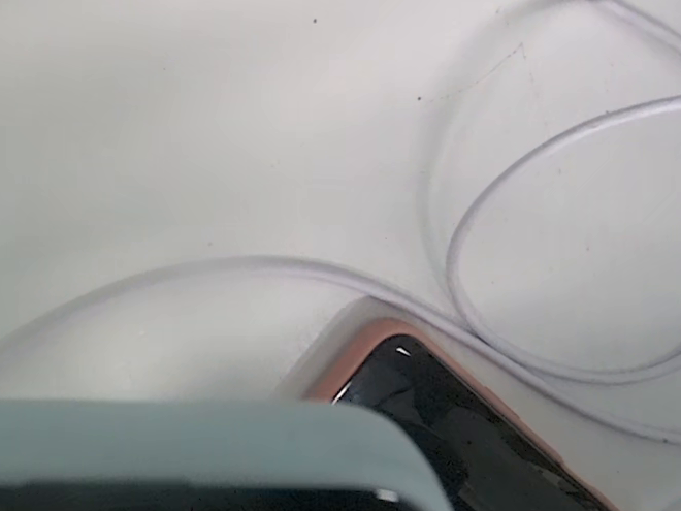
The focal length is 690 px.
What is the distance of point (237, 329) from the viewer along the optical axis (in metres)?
0.238

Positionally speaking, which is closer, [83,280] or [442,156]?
[83,280]

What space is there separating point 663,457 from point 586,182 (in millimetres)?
110

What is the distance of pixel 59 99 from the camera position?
0.643ft

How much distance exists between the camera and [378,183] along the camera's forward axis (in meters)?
0.249

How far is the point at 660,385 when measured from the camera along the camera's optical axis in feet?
1.036

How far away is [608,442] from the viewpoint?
0.312 m

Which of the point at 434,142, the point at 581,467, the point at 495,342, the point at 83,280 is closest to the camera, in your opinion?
the point at 83,280

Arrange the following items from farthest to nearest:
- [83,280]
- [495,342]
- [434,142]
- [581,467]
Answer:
[581,467], [495,342], [434,142], [83,280]

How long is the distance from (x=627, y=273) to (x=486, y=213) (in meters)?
0.060

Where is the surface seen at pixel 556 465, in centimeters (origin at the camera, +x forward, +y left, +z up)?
(29.0, -6.9, -6.9)

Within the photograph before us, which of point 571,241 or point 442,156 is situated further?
point 571,241

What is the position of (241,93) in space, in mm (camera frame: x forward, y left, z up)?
(221, 31, 48)

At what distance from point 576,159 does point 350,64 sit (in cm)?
8.7

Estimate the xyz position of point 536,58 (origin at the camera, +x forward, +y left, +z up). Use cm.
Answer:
(26.3, -5.8, 6.0)

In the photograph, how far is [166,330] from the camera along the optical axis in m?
0.227

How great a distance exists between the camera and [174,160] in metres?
0.216

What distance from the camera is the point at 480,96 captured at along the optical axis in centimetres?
25.8

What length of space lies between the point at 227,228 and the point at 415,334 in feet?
0.235

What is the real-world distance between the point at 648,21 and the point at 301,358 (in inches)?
5.97

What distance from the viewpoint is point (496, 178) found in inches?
10.52

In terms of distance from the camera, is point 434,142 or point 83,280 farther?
point 434,142

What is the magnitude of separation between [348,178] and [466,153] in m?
0.041
